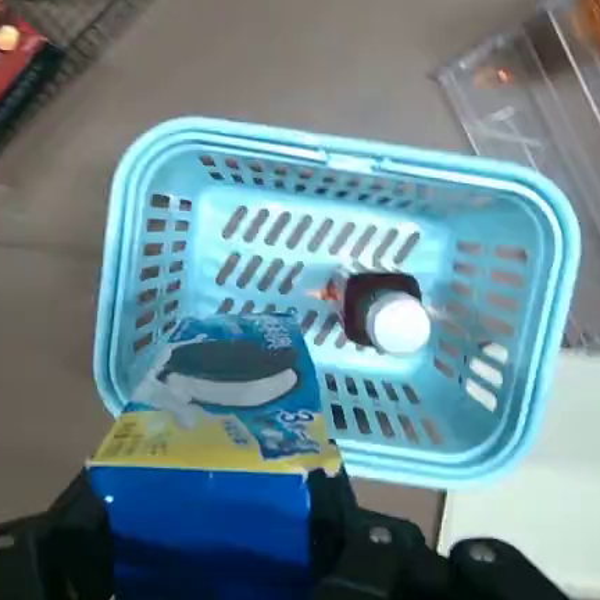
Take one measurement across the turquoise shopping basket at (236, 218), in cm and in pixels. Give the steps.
Real size ≈ 31.9 cm
Edges: (103, 268), (560, 339)
Size in the image = √((560 − 103)² + (339 − 268)²) = 462 px
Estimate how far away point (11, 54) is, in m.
0.474
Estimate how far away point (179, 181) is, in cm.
44.5
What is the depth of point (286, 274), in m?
0.547
